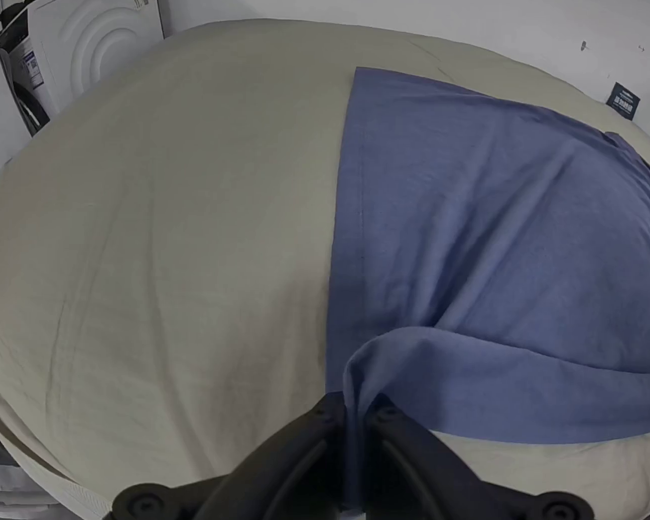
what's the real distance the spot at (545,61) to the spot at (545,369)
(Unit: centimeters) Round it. 116 cm.
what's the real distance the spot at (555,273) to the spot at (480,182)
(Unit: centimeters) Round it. 10 cm.
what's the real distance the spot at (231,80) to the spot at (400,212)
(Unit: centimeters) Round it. 34 cm.
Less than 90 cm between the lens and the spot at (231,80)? Yes.
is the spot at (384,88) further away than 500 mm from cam No.
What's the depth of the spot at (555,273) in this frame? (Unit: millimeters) 176 mm.
